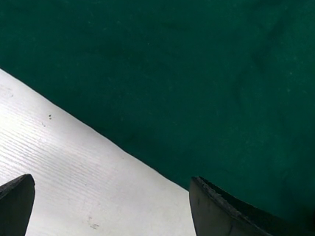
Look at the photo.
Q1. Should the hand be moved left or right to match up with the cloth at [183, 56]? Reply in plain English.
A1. I'm going with right.

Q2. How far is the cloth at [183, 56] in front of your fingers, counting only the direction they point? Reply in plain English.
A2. About 18.5 cm, forward only.

